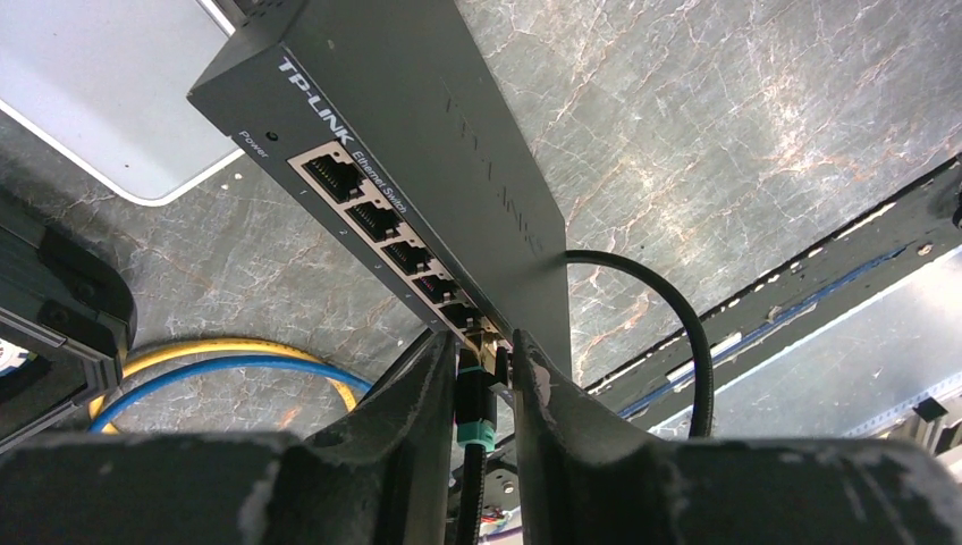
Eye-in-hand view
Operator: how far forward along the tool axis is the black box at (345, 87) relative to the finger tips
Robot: 0.3 in
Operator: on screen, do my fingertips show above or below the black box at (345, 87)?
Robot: Below
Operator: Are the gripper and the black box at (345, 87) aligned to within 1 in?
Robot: Nope
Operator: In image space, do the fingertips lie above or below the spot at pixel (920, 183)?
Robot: Below
